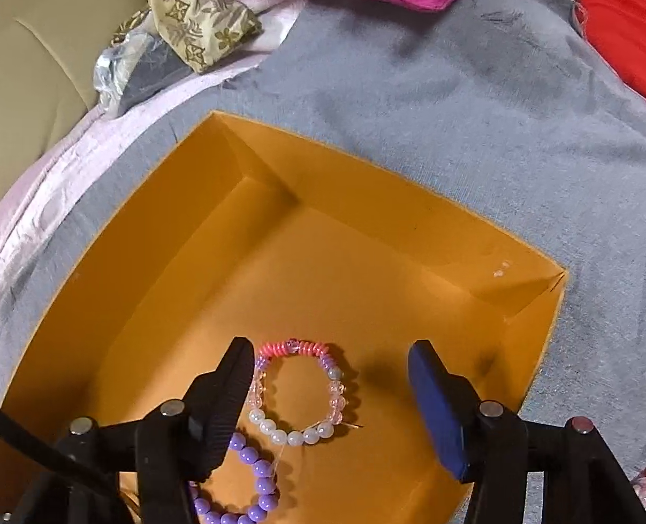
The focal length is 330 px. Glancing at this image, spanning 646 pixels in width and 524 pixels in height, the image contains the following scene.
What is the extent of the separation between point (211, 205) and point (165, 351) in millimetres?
99

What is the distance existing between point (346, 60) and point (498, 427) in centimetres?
32.0

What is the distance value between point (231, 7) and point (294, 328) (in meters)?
0.386

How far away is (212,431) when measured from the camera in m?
0.069

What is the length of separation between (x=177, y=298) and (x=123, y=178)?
14.8 centimetres

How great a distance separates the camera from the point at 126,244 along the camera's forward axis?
16.3 centimetres

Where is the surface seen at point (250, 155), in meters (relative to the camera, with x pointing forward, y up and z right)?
(0.190, 0.065, -0.045)

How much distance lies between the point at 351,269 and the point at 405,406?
78 mm

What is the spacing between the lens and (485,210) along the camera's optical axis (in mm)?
189

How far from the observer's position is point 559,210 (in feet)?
0.596

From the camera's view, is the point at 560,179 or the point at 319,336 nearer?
the point at 319,336

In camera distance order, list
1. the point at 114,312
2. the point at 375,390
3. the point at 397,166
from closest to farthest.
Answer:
the point at 375,390 → the point at 114,312 → the point at 397,166

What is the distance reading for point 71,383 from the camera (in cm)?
15.9

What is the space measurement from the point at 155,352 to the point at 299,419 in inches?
3.75

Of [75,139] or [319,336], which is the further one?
[75,139]

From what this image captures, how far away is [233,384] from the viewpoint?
87mm

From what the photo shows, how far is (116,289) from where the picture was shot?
169 millimetres

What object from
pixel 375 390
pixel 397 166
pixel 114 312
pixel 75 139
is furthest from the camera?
pixel 75 139

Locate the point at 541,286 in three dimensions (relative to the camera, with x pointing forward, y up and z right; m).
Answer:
(0.117, -0.011, 0.093)

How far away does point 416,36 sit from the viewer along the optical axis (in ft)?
0.851

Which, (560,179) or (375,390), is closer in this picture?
(375,390)

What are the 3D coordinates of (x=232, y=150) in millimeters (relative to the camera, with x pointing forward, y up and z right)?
(196, 71, -58)

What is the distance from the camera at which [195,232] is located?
0.680ft
